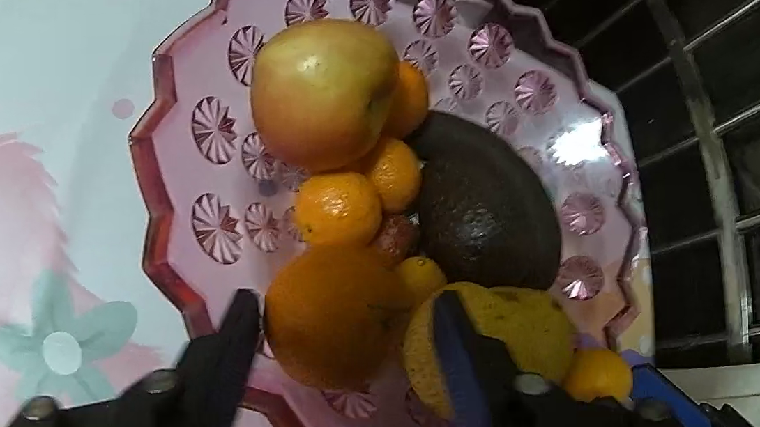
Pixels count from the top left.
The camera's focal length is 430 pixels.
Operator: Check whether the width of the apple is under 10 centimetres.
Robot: yes
